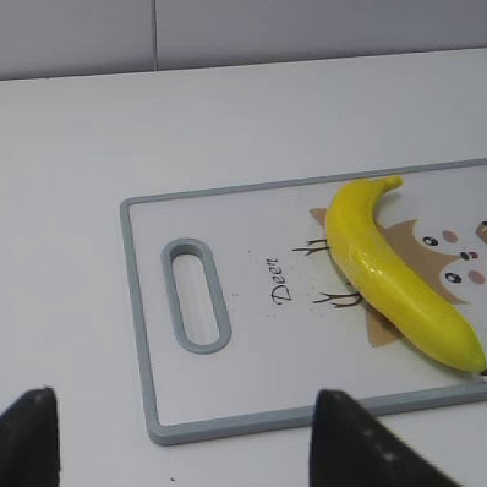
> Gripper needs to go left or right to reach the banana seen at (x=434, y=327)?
right
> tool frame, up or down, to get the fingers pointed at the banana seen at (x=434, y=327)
down
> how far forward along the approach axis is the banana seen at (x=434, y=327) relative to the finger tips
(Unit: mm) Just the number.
253
